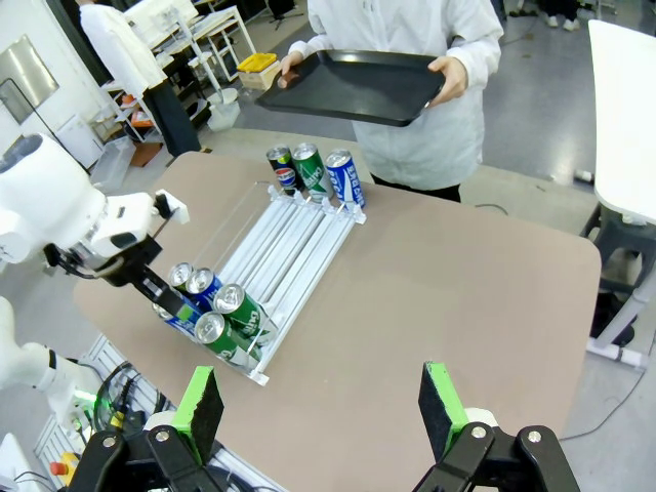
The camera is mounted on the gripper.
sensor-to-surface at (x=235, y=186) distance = 93.4 cm.
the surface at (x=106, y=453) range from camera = 8.9 cm.
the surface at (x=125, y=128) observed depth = 309.6 cm.
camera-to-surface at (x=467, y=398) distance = 49.6 cm.
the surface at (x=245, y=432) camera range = 56.0 cm.
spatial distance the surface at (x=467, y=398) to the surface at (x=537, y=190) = 161.9 cm.
